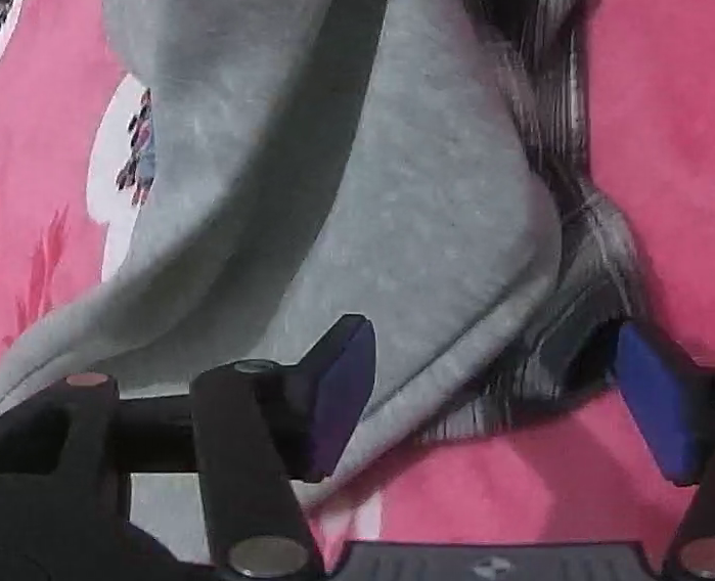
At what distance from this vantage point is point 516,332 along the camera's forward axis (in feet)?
0.574

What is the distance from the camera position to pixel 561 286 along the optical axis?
0.565 feet

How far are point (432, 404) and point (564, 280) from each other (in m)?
0.044

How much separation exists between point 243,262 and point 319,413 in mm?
102

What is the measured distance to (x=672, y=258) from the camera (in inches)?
6.63

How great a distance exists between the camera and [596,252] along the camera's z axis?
6.80 inches

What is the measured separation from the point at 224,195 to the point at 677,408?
12.1cm

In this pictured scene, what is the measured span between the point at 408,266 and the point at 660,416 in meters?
0.084

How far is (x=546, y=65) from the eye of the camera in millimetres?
202

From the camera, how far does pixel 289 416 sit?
101mm

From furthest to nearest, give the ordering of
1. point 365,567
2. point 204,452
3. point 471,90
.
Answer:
point 471,90, point 204,452, point 365,567

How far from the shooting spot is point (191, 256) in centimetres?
19.6

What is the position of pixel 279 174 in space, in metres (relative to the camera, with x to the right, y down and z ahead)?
(-0.020, -0.028, 0.188)

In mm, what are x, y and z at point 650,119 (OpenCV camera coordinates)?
(75, -44, 184)

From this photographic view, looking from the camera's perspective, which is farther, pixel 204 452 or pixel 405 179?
pixel 405 179

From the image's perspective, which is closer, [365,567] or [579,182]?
[365,567]

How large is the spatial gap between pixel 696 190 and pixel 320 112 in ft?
0.307

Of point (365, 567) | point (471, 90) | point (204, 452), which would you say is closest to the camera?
point (365, 567)

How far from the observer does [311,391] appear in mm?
105

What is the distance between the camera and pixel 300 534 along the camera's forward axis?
6.9 centimetres

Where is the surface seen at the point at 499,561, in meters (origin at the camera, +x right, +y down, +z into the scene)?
(0.012, 0.024, 0.062)

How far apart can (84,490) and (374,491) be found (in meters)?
0.152
